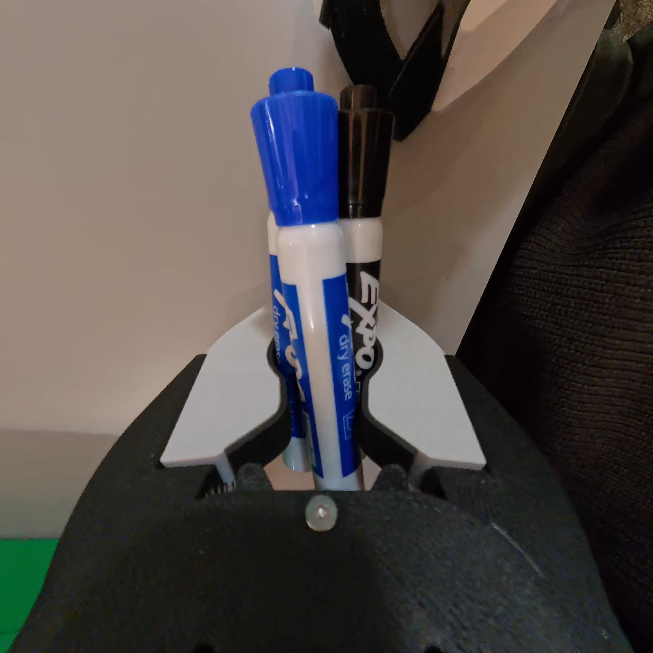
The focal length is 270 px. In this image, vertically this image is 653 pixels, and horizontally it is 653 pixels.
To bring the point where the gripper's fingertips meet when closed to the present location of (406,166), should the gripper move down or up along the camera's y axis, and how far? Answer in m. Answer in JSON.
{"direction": "up", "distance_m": 0.079}

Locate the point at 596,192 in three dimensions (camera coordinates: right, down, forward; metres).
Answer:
(0.176, -0.088, 0.179)

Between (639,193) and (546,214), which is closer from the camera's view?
(639,193)

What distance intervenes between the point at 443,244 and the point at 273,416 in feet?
0.476

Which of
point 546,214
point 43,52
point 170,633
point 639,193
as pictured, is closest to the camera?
point 170,633

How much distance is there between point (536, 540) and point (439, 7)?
0.139 meters

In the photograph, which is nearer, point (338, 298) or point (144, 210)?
point (338, 298)

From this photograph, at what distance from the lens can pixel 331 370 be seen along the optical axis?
7.4 centimetres

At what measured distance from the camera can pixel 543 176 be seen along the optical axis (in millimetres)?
198

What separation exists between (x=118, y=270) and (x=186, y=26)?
0.379ft

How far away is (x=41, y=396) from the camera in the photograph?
0.509ft

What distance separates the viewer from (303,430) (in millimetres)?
95

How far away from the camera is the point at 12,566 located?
0.161 metres

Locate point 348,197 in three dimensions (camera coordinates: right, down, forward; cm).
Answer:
(0.6, -3.3, 7.0)

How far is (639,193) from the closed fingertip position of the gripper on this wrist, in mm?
202

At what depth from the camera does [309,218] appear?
6.0 centimetres

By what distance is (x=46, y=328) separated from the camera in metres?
0.146

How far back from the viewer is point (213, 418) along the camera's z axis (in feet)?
0.236

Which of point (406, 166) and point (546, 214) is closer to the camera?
point (406, 166)

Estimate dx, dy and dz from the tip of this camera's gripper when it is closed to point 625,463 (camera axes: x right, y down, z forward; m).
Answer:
(0.181, 0.091, 0.020)

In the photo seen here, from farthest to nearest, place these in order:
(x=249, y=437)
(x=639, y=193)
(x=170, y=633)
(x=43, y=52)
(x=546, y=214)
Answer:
1. (x=546, y=214)
2. (x=639, y=193)
3. (x=43, y=52)
4. (x=249, y=437)
5. (x=170, y=633)

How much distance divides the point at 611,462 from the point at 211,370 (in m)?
0.238

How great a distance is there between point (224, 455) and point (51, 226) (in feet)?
0.503

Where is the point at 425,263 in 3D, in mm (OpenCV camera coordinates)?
(60, -38, 167)

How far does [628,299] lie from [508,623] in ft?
0.625

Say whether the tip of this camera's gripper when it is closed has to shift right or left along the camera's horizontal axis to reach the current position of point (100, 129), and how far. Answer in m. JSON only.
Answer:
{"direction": "left", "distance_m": 0.103}

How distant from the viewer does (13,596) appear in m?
0.147
